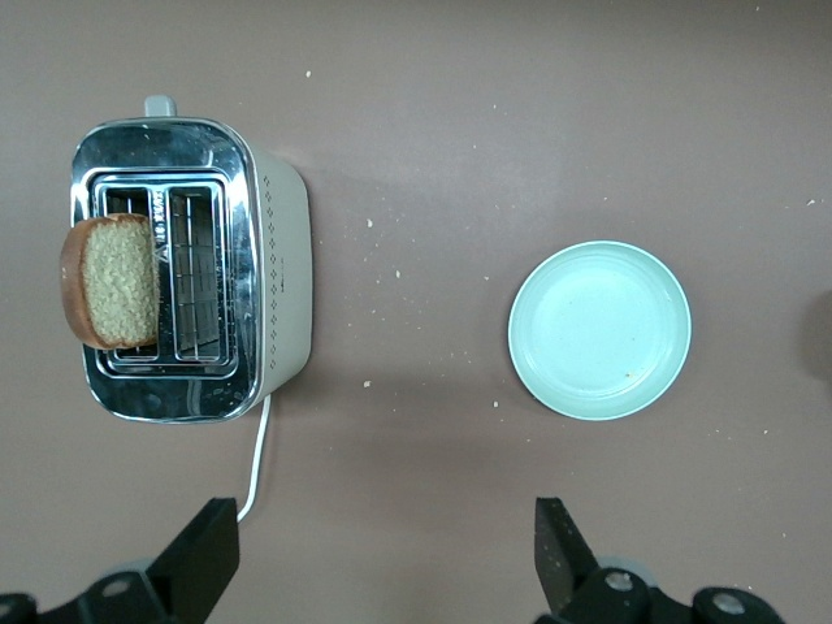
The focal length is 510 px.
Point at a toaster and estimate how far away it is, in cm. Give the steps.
Position in the image: (224, 204)
Opposite edges: (191, 118), (191, 421)
Span in pixels = 421 - 118 = 303 px
Real span ≈ 24.1 cm
Distance = focal length · real span / span in pixels = 510 · 24.1 / 303 = 40.6 cm
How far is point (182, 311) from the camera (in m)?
0.42
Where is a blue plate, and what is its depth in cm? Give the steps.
Position in the image: (599, 321)
Opposite edges: (508, 330), (690, 330)
Span in pixels = 690 - 508 = 182 px
Real span ≈ 19.9 cm
Distance = focal length · real span / span in pixels = 510 · 19.9 / 182 = 55.8 cm
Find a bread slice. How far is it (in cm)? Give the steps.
Position in the image: (108, 265)
Opposite edges: (104, 217), (114, 347)
Span in pixels = √((114 - 104)² + (347 - 217)²) = 130 px
Real span ≈ 9.8 cm
Distance = focal length · real span / span in pixels = 510 · 9.8 / 130 = 38.4 cm
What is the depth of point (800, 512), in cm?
58.1
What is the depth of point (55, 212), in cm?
58.4
